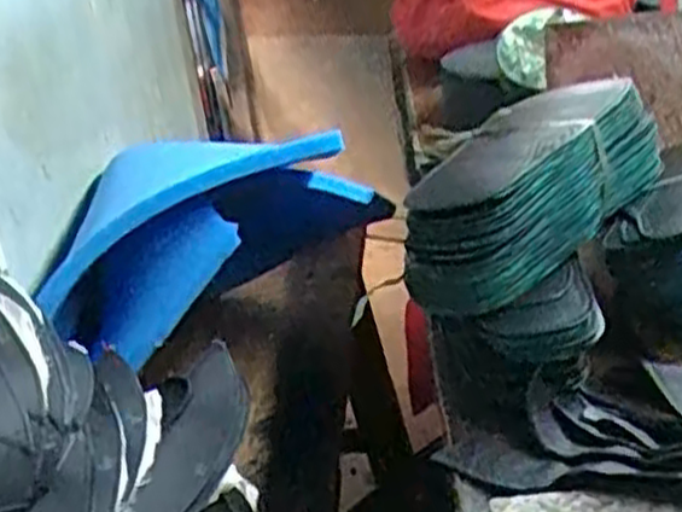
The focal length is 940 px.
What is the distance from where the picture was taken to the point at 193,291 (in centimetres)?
96.6

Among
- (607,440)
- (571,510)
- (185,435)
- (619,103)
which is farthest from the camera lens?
(185,435)

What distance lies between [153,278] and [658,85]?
0.531m

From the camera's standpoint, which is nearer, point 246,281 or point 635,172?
point 635,172

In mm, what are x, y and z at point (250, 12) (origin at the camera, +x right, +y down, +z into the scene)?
(-266, -717, 2798)

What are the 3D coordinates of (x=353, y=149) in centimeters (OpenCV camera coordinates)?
(3.6, -31.5, 278.2)

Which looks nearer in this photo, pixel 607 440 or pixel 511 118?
pixel 607 440

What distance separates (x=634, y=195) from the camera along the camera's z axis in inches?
25.87

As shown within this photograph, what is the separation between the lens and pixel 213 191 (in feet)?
3.175

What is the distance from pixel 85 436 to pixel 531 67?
0.538 metres

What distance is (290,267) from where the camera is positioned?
136.1 cm

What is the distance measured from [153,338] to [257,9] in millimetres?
2077

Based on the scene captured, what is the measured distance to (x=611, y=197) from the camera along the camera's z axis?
2.085 feet

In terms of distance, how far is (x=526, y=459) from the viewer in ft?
1.681

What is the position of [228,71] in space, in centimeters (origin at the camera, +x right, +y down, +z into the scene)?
(-33.5, -55.0, 284.0)

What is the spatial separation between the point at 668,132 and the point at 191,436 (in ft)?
1.654

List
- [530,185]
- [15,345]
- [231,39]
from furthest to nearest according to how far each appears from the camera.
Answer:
[231,39], [15,345], [530,185]

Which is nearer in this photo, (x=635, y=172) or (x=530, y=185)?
(x=530, y=185)

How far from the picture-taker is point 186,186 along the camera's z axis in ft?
3.142

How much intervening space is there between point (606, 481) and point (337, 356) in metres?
0.760

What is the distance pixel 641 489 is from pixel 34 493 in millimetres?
450

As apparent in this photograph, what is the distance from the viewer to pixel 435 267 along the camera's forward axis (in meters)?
0.566

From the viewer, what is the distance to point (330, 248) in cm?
136.6
